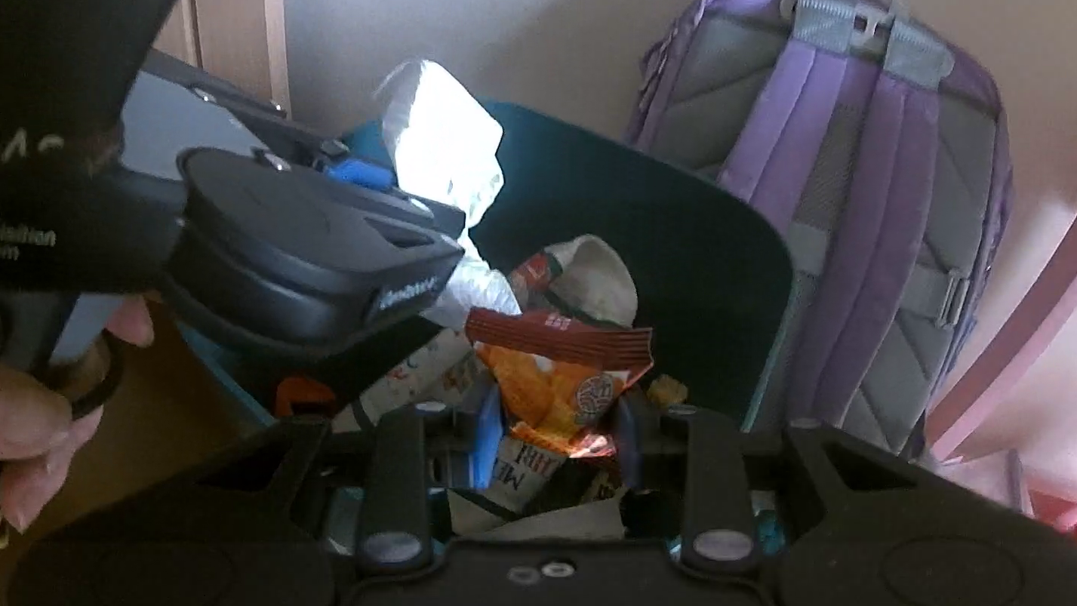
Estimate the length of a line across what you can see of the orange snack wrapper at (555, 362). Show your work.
Real span ≈ 3.3 cm
Edge pixels: (541, 447), (564, 316)
Apparent span = sqrt((564 - 541)^2 + (447 - 316)^2) = 133 px
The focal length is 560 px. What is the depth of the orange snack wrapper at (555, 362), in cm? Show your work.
Distance = focal length * real span / apparent span = 560 * 3.3 / 133 = 13.9 cm
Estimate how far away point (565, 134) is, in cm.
31.4
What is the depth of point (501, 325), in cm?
14.2
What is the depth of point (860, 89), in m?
0.384
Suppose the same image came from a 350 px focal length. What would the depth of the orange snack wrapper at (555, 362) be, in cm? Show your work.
Distance = focal length * real span / apparent span = 350 * 3.3 / 133 = 8.7 cm
